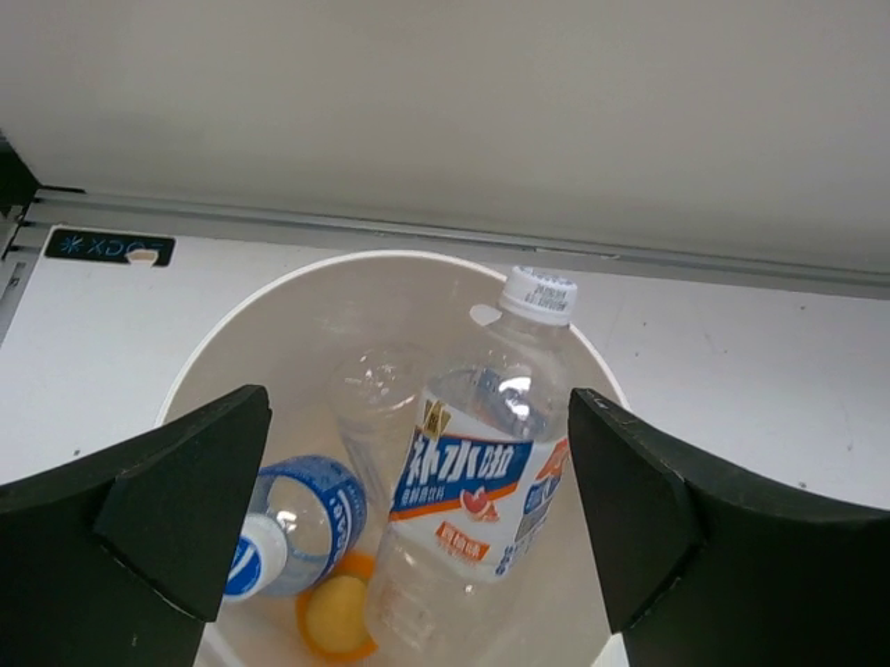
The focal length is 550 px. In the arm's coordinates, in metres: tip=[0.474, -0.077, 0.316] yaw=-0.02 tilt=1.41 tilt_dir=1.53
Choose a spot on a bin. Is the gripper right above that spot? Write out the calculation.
Bin: pixel (338, 306)
Spot straight below the gripper: (370, 527)
Gap right in the picture: about -0.027 m
Gap up in the picture: about 0.081 m
Picture right, in the arm's axes = (cos(yaw), sin(yaw)) = (cos(-0.02), sin(-0.02)) = (1.000, -0.020)
Picture up, in the arm's axes = (-sin(yaw), cos(yaw)) = (0.020, 1.000)
Move = gap right * picture right + gap up * picture up = -0.027 * (1.000, -0.020) + 0.081 * (0.020, 1.000) = (-0.025, 0.082) m
Goal = tip + move = (0.474, -0.077) + (-0.025, 0.082) = (0.449, 0.005) m
Length of the move = sqrt((-0.025)^2 + 0.082^2) = 0.086 m
Lined up (within 0.02 m)? 0.086 >= 0.02, so no
